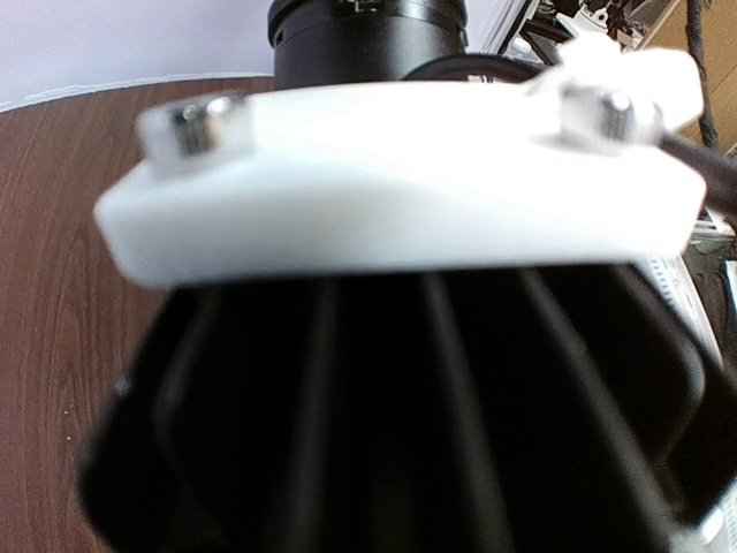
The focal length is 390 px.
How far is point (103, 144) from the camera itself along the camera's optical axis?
0.363m

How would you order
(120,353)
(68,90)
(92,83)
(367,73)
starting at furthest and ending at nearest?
(92,83) → (68,90) → (120,353) → (367,73)

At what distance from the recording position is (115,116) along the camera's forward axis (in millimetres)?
384

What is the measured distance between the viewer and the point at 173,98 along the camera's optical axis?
417 mm

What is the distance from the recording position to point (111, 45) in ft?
1.284

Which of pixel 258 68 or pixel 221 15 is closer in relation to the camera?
pixel 221 15

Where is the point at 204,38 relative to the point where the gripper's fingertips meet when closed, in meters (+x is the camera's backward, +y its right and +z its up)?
(-0.349, -0.252, 0.413)

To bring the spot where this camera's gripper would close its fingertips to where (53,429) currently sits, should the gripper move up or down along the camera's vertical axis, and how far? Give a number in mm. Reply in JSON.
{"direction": "down", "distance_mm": 66}

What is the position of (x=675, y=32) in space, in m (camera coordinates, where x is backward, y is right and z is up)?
(-1.636, 1.942, 1.671)

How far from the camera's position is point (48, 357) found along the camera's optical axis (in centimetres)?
25.6

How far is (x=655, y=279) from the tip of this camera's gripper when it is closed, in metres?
0.586

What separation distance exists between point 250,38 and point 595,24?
1.002 meters

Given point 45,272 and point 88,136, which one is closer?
point 45,272

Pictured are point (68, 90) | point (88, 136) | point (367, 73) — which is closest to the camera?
point (367, 73)

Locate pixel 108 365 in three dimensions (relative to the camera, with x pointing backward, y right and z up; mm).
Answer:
(-272, -230, -66)

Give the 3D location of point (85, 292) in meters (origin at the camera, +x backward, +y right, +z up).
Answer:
(-0.291, -0.273, -0.003)

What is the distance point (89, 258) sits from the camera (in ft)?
1.000

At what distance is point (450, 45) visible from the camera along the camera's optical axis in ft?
0.304

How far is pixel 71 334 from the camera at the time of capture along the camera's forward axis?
0.891 feet

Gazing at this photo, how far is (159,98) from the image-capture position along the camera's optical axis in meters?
0.412

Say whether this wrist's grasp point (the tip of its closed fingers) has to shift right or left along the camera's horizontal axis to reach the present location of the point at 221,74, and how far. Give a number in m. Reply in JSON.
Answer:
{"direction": "left", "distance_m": 0.239}

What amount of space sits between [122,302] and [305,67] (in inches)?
12.02

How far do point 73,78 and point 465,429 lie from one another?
692 millimetres

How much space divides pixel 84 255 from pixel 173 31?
0.347 meters

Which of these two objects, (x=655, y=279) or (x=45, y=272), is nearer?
(x=45, y=272)

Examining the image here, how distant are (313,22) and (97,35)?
552 millimetres
